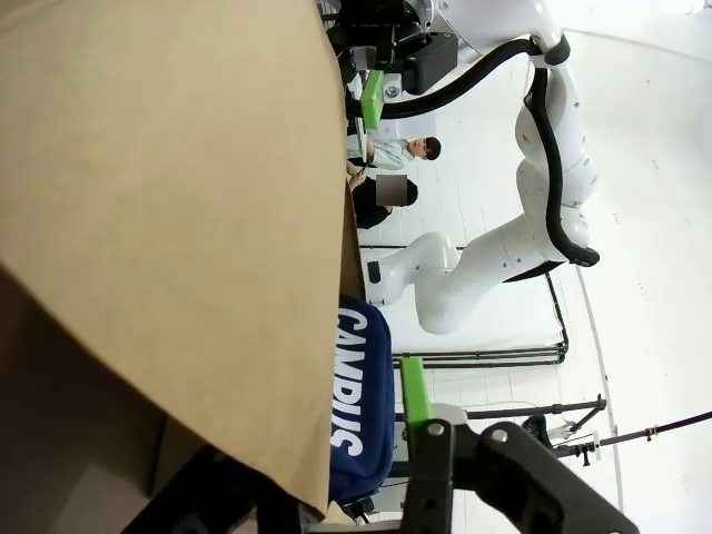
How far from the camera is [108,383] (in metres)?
0.142

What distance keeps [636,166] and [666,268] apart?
4.169 feet

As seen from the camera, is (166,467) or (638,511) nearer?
(166,467)

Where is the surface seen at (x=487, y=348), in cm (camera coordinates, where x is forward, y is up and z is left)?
(265.3, -52.5, -89.9)

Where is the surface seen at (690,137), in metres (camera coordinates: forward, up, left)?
(3.587, 1.690, -4.156)

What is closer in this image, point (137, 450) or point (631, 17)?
point (137, 450)

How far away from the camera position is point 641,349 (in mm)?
2490

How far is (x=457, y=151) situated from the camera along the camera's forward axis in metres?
3.652

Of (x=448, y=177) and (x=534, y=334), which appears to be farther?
(x=448, y=177)

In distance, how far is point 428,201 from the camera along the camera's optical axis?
11.045 ft

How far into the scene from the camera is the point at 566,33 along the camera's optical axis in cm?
305.8

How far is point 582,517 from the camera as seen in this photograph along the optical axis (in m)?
0.070

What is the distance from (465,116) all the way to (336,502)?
417.5 cm

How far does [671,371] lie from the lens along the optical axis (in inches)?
93.08

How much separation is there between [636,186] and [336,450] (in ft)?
13.977

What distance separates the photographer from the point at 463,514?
206.0cm

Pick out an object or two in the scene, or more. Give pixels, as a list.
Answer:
- cardboard [179, 246]

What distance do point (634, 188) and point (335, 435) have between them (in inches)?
165.58
